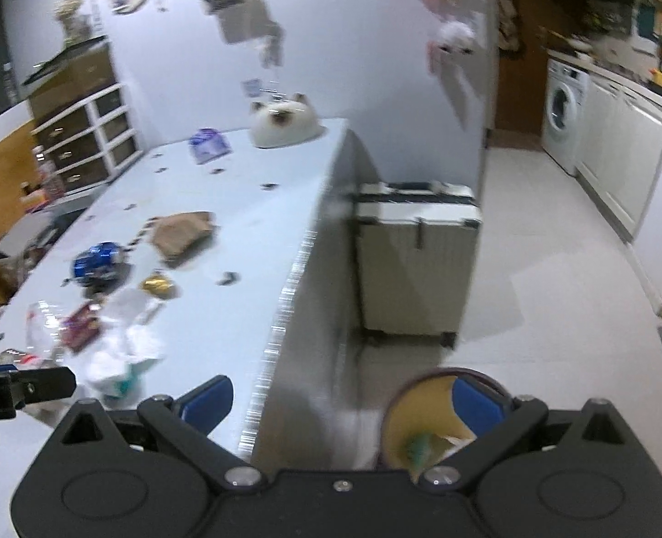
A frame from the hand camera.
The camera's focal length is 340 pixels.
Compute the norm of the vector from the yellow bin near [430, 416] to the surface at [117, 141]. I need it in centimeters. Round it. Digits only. 121
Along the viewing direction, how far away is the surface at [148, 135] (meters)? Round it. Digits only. 1.03
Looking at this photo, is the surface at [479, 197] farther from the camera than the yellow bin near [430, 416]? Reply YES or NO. YES
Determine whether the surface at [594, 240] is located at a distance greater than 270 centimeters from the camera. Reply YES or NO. NO
